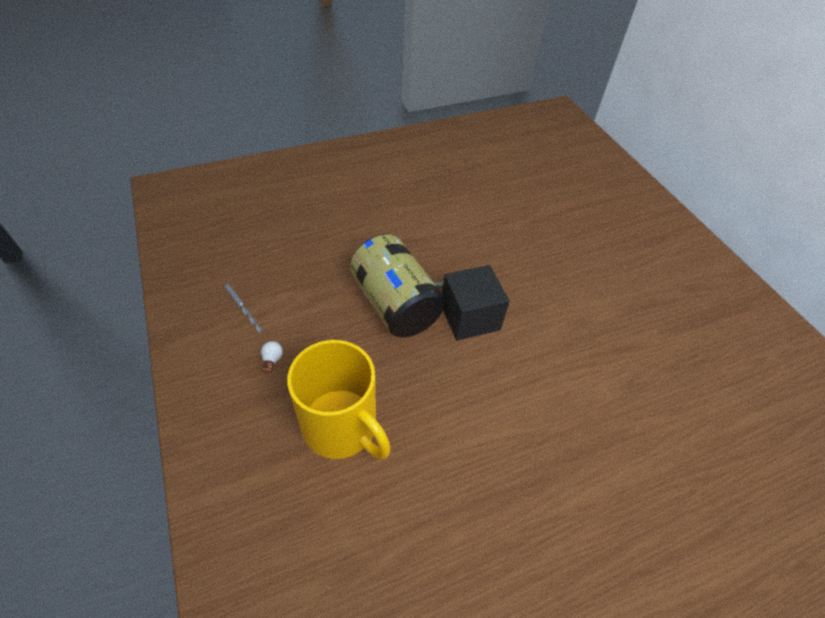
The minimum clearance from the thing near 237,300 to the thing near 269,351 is 2.8 cm.
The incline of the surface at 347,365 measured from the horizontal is 90 degrees.
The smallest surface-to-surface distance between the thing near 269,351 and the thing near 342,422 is 5.5 cm.
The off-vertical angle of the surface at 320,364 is 0 degrees.
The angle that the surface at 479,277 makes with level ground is 0 degrees.
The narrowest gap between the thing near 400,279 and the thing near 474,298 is 0.7 cm.
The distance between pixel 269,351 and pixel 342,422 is 15.5 cm.
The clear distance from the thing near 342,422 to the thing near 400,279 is 7.2 cm.
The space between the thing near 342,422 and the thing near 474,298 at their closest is 13.0 cm.
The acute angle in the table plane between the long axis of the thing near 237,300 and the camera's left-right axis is 51 degrees.
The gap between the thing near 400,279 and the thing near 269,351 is 11.4 cm.
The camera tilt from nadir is 38 degrees.
